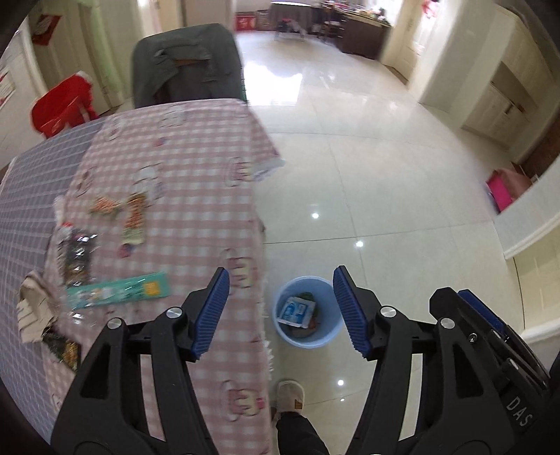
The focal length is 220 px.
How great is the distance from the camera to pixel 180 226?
0.838 feet

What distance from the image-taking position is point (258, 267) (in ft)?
0.801

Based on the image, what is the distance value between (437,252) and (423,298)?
0.325 m

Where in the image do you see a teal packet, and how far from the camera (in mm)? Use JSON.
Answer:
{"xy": [119, 291], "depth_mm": 189}

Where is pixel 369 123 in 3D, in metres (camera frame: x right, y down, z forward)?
(0.742, -0.781, 1.601)

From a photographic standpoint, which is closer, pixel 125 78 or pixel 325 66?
pixel 125 78

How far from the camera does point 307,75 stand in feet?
6.429

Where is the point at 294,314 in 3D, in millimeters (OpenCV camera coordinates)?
(52, 384, 779)

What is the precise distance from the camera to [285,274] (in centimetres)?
96.3

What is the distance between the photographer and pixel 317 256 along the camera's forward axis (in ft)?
3.325

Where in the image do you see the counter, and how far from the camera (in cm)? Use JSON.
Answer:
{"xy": [182, 147], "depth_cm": 32.1}

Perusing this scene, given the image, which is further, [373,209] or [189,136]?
[373,209]

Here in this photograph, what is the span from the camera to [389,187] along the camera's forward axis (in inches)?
49.86

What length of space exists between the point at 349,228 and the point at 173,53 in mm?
1222

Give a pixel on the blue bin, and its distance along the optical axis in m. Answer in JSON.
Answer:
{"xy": [308, 312], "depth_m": 0.784}

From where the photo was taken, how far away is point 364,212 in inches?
45.54

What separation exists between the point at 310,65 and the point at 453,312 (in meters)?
2.780

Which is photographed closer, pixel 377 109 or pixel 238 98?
pixel 238 98

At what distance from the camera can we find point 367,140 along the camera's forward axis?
1477 millimetres

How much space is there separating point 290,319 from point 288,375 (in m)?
0.283
